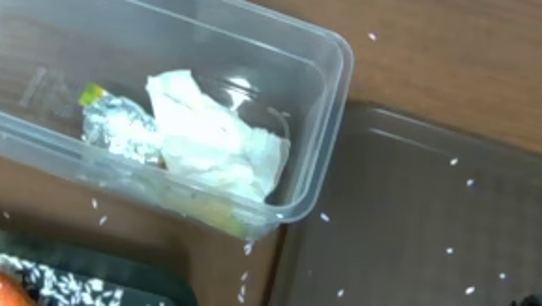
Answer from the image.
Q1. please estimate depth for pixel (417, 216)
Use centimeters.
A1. 46.1

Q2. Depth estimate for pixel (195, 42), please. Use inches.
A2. 17.2

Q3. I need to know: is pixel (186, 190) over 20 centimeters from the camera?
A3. Yes

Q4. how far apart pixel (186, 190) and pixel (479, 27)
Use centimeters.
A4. 32.4

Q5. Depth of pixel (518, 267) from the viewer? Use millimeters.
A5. 459

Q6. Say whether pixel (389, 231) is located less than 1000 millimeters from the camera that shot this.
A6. Yes

